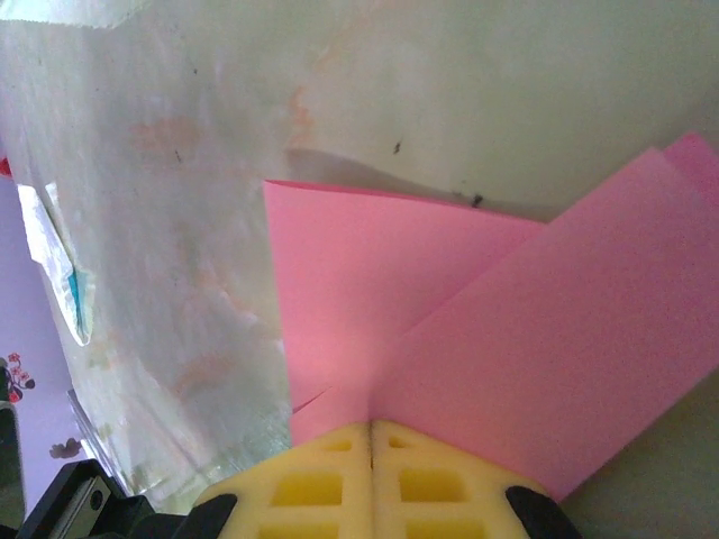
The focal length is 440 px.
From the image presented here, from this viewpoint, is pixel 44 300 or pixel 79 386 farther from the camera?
pixel 44 300

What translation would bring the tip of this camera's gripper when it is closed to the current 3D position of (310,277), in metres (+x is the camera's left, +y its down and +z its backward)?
(0.013, -0.035, 0.000)

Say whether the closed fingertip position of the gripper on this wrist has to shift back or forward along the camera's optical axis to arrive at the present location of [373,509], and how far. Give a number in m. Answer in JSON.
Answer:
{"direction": "back", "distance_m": 0.034}

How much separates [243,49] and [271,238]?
1.67 inches

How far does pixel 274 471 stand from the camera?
0.230 feet

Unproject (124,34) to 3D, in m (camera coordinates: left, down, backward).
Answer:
(0.080, -0.079, -0.145)

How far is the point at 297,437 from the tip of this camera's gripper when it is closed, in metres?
0.033

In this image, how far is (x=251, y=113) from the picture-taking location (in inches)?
3.97

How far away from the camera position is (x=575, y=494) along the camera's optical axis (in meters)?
0.063

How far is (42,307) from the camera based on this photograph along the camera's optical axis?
585 millimetres

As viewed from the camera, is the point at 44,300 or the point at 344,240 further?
the point at 44,300

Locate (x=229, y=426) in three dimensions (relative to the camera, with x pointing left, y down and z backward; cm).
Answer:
(5.0, 5.9, -16.4)

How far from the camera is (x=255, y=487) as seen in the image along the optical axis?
0.065m

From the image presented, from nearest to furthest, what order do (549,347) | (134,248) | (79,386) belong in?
(549,347), (134,248), (79,386)

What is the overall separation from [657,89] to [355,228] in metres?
0.049

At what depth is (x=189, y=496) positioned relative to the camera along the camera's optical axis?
24.0 cm

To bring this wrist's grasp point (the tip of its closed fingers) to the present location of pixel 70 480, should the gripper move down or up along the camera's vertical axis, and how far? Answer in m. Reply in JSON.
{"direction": "down", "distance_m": 0.031}

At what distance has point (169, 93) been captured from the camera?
131mm

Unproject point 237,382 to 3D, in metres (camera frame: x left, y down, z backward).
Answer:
(0.042, 0.038, -0.147)

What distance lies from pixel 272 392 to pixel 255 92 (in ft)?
0.270

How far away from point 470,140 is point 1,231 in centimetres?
67.2

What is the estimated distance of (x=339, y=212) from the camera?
0.082 metres

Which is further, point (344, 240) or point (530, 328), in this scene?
point (344, 240)

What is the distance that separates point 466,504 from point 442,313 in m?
0.028

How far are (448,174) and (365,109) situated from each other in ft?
0.066

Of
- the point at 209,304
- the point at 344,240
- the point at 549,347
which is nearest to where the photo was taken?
the point at 549,347

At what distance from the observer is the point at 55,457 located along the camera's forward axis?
63.1 centimetres
